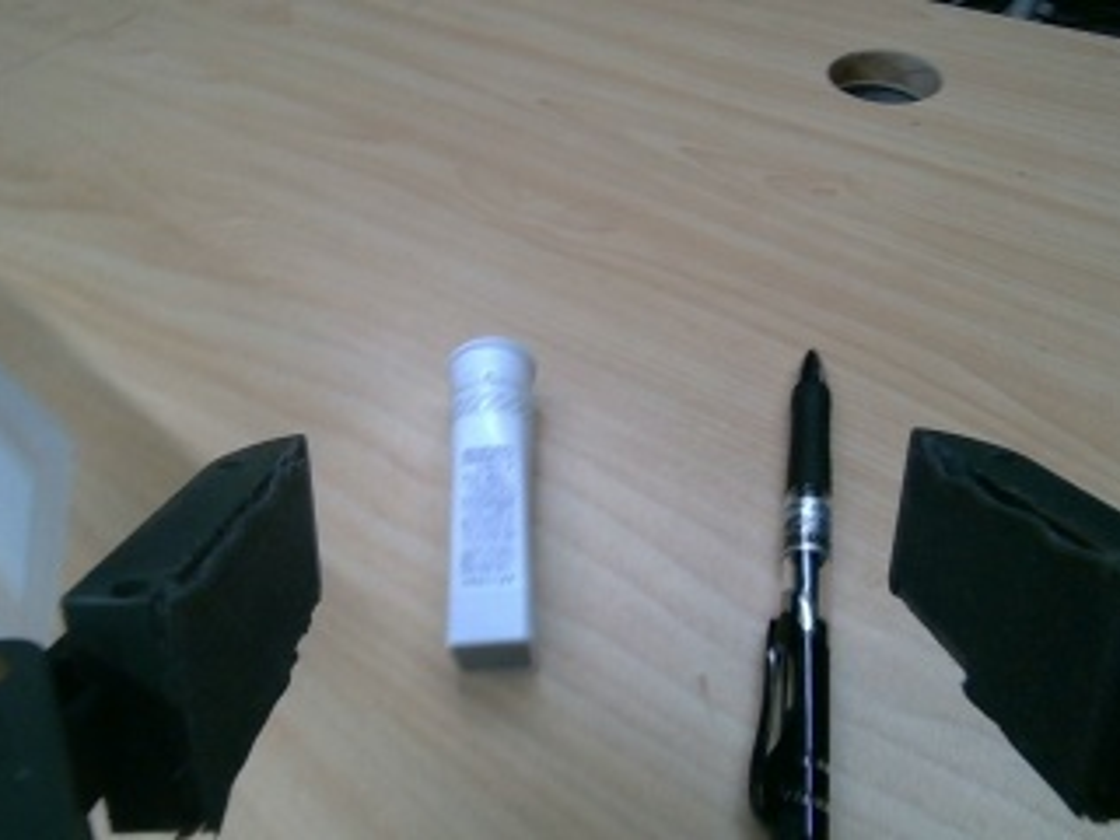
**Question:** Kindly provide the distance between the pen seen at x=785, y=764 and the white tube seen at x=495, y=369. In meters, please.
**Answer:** Somewhere around 0.120 meters.

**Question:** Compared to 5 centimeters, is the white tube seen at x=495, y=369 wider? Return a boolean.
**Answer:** False

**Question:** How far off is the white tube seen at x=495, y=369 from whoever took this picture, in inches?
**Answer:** 8.3 inches.

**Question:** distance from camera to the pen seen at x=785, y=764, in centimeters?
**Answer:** Maybe 16.1 centimeters.

